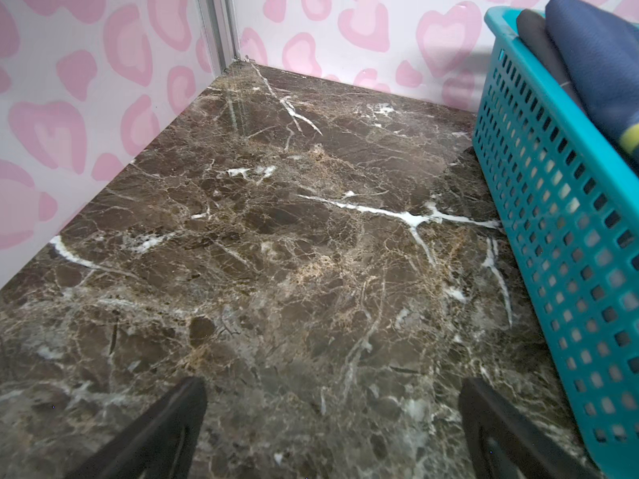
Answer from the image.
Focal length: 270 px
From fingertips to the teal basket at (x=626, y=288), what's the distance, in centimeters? 13.2
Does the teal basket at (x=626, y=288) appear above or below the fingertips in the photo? above
